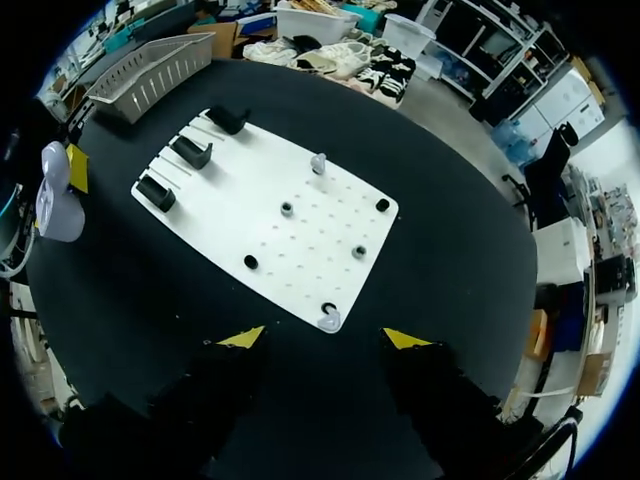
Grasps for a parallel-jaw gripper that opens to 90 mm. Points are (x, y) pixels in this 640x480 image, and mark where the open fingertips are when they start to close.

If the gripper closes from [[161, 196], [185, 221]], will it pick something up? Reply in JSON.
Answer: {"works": true}

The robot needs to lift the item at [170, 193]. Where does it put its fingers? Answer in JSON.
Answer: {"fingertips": [[159, 216], [189, 200]]}

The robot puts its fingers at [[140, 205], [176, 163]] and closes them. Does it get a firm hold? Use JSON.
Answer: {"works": false, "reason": "misses"}

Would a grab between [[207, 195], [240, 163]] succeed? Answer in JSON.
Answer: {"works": false, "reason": "misses"}

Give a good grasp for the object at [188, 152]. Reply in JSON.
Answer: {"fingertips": [[170, 176], [210, 138]]}

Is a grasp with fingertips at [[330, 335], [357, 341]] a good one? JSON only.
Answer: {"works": false, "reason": "finger_hits_object"}

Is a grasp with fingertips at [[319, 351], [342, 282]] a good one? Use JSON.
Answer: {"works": true}

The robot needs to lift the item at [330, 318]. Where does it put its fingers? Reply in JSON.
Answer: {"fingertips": [[309, 311], [345, 320]]}

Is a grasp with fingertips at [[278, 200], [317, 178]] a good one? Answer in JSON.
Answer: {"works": false, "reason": "finger_hits_object"}

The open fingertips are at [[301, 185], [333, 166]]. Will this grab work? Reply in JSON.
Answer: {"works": true}

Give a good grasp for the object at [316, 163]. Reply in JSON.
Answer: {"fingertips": [[297, 170], [332, 178]]}

